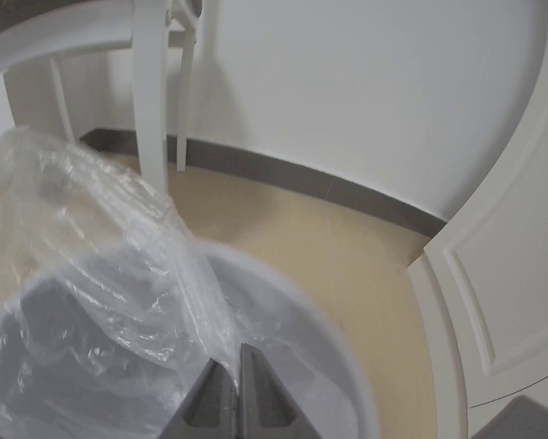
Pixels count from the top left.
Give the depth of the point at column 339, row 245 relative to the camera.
Approx. 549 millimeters.
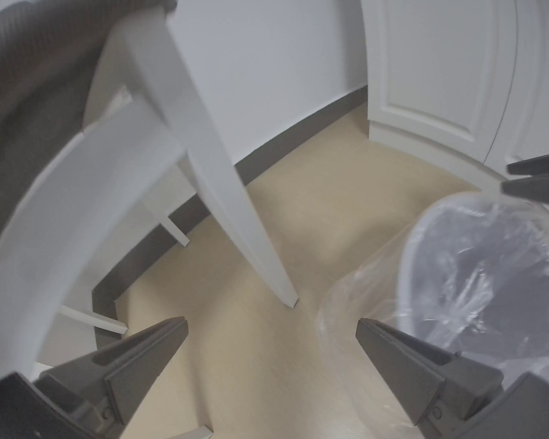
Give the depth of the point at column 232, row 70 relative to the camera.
Approx. 420 millimeters.
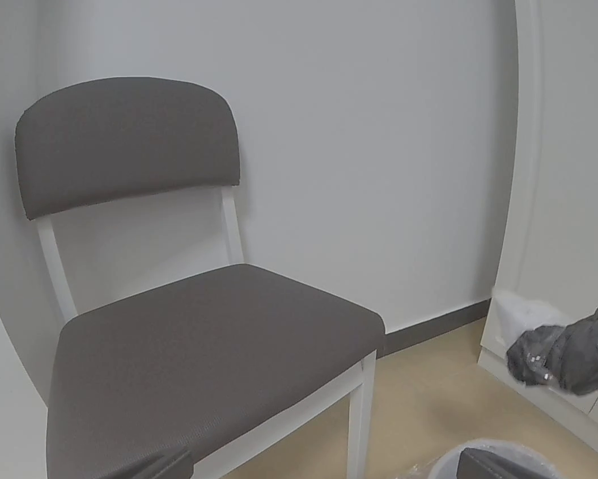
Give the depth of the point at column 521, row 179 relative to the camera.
Approx. 650 millimeters.
